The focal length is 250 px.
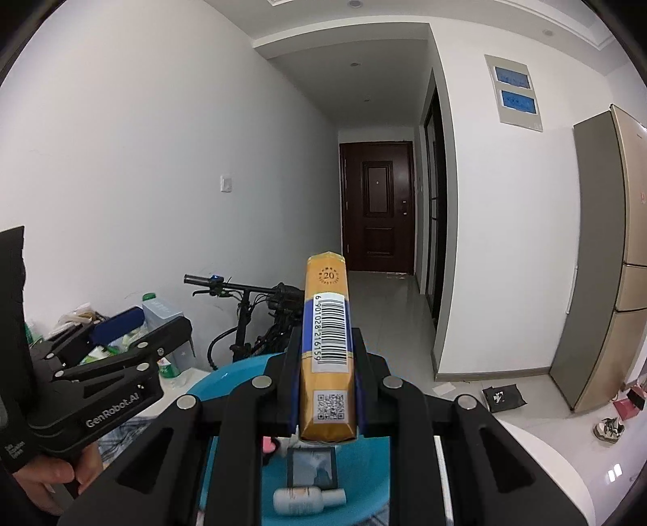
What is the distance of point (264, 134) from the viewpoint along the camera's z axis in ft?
5.323

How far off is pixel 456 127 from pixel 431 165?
1585 millimetres

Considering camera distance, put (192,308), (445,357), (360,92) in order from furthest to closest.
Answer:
(360,92) > (445,357) > (192,308)

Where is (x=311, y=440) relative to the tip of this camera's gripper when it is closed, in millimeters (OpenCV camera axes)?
(-5, 23, -56)

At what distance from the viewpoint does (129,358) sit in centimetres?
9.7

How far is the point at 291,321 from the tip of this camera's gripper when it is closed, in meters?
1.384

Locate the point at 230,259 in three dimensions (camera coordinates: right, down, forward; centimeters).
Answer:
(-54.3, -6.7, 140.4)

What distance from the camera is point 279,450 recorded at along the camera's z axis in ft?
1.016

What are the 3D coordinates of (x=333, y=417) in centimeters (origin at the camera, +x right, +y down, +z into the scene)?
(0.4, 4.9, 7.3)

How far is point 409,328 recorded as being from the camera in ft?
7.371

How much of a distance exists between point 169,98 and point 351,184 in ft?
11.295

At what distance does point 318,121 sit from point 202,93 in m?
2.127

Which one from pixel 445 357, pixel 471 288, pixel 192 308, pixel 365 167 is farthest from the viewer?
pixel 365 167

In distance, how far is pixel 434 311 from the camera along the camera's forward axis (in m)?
2.387

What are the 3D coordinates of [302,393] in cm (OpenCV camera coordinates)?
(-0.7, 4.4, 8.1)

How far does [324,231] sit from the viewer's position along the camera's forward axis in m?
3.237

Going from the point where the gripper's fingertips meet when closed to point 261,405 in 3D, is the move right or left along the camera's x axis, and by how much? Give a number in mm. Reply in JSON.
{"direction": "left", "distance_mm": 20}

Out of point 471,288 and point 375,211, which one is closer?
point 471,288

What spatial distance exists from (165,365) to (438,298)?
95.77 inches

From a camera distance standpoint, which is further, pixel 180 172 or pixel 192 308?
pixel 192 308

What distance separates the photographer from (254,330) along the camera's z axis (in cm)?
167.7

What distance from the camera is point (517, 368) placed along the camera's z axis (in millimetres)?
1259

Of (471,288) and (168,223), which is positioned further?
(471,288)

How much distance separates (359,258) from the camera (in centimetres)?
421.6

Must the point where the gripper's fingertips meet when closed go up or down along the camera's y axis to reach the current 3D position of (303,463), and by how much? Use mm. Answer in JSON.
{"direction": "down", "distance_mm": 237}

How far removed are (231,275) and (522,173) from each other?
1.840 meters

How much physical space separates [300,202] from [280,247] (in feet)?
2.068
